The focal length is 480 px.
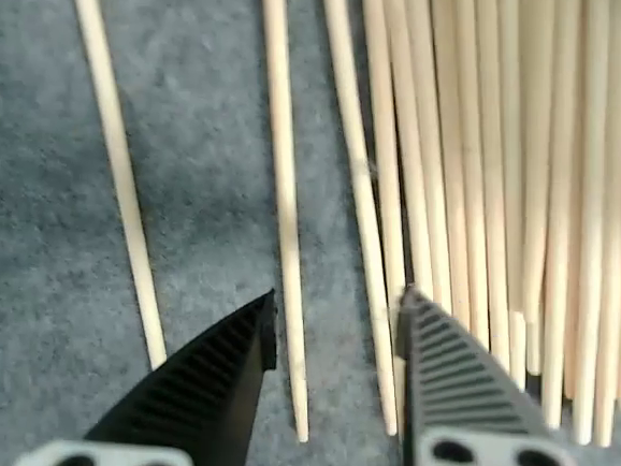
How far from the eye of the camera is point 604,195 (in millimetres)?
141

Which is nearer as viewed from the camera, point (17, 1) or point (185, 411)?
point (185, 411)

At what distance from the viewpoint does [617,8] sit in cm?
12.4

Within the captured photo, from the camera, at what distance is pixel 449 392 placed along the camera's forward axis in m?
0.09

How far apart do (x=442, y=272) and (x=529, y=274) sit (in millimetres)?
26

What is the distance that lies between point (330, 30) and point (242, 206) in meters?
0.06

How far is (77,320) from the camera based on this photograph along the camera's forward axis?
17.6 cm

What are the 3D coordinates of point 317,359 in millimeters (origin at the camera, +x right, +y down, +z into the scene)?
(2, 44, 170)

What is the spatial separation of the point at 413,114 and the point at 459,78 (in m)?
0.01

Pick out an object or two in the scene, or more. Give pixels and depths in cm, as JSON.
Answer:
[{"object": "loose chopstick", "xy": [284, 202], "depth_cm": 15.1}]

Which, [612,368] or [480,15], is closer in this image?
[480,15]

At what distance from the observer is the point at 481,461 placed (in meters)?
0.07

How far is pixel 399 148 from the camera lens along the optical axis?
0.15 m

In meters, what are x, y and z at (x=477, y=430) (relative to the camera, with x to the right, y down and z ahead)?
(0.027, 0.032, 0.080)

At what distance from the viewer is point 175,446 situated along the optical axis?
8.1cm

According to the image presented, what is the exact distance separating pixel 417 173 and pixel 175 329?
0.327 ft

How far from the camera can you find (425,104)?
0.448 feet

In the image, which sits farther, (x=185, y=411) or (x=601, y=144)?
(x=601, y=144)
